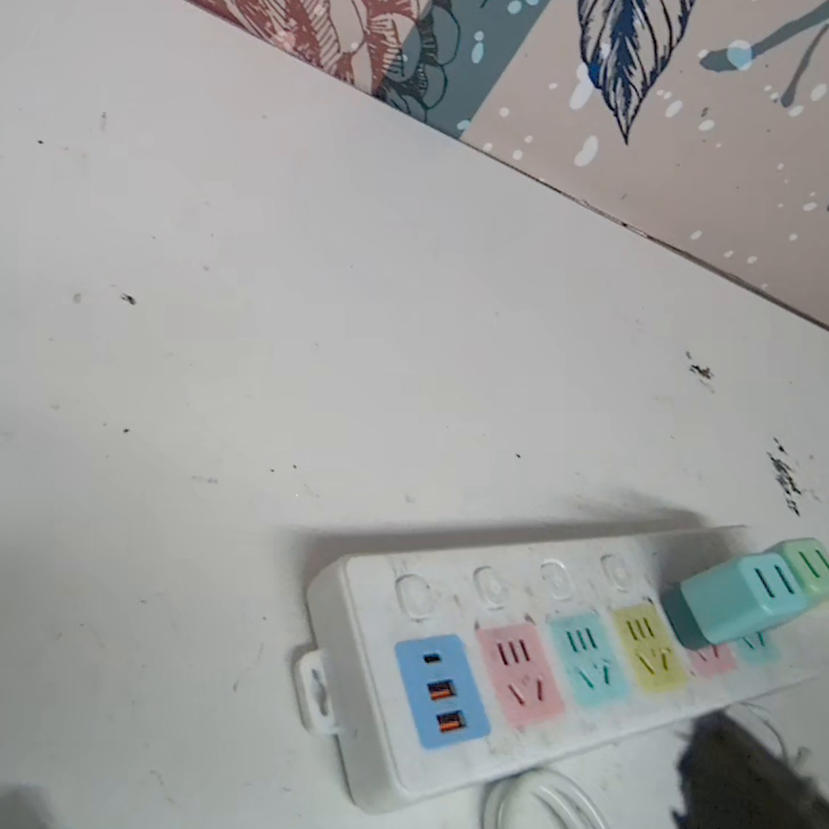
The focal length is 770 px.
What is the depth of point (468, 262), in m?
0.51
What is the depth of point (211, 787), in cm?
25.1
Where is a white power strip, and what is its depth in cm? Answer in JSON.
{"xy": [487, 661], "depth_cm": 29.8}
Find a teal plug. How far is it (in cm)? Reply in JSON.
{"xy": [738, 599], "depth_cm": 34.0}
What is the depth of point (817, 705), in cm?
43.3
